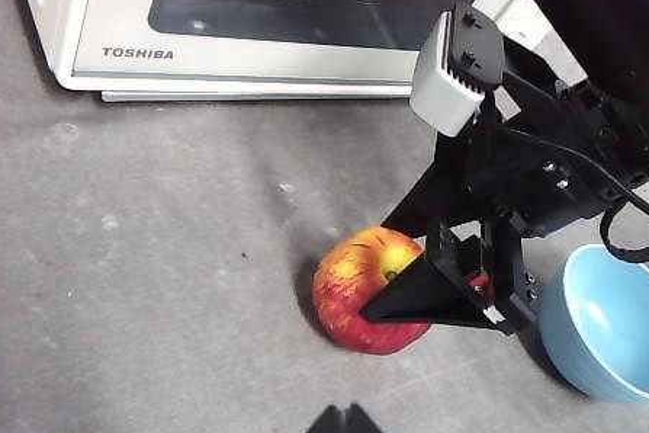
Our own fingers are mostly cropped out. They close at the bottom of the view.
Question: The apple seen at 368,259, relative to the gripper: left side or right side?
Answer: right

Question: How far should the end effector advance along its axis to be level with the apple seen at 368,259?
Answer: roughly 9.8 inches

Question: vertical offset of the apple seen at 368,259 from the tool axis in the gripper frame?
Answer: down 2.3 inches

